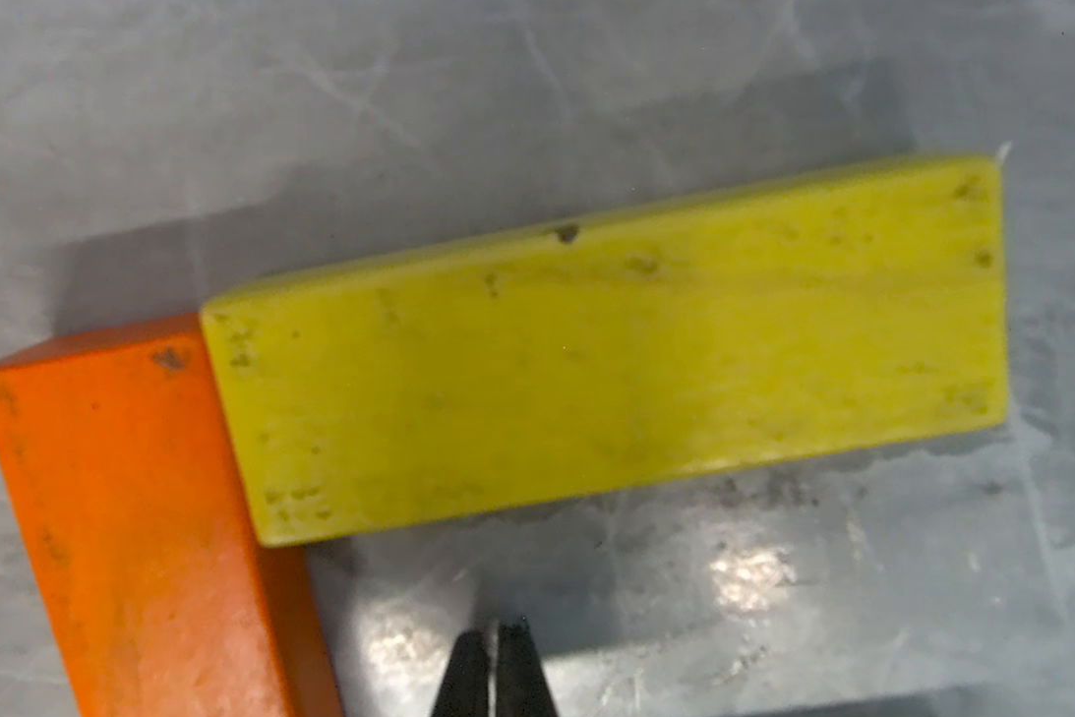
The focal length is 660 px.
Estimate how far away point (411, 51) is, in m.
0.08
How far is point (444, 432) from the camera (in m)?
0.08
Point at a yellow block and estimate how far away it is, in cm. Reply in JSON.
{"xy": [767, 323], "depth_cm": 7.4}
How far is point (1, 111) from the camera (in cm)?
8.7
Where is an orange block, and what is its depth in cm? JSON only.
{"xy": [184, 618], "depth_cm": 8.4}
